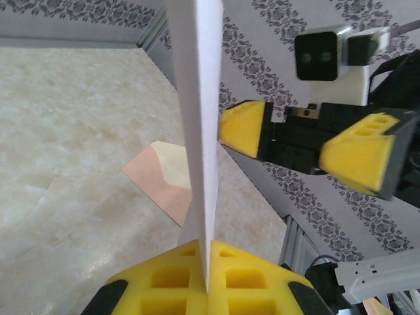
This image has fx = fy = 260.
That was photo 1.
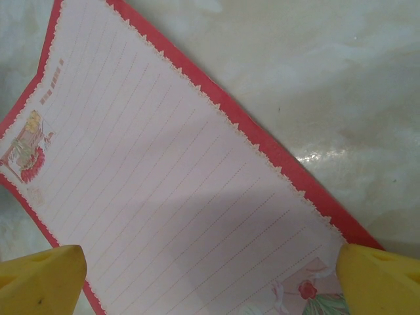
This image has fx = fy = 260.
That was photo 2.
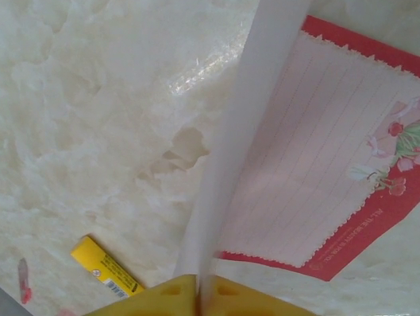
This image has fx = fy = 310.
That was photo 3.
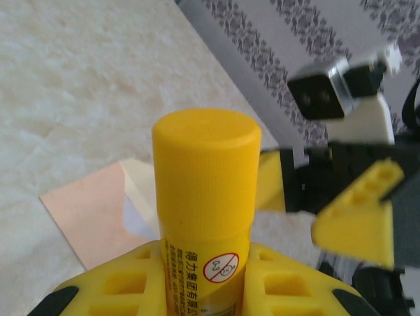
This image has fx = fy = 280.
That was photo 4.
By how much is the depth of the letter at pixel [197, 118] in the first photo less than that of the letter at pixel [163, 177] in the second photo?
90 mm

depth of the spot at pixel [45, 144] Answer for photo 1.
approx. 401 mm

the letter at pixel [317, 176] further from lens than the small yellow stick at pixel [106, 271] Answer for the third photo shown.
nope

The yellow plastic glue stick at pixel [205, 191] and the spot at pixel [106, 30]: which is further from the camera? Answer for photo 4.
the spot at pixel [106, 30]

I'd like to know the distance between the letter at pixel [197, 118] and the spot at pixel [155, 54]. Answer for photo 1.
approx. 869 mm

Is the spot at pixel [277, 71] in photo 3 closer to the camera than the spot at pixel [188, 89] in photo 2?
nope

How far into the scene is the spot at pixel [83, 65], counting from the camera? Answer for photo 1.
approx. 561 mm

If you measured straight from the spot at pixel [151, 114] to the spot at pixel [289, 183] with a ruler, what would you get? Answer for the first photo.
approx. 473 mm

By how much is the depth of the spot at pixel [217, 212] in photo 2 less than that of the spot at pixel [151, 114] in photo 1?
505 mm

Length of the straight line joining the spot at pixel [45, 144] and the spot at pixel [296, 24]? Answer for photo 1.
approx. 634 mm

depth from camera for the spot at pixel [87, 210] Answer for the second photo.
approx. 180 mm

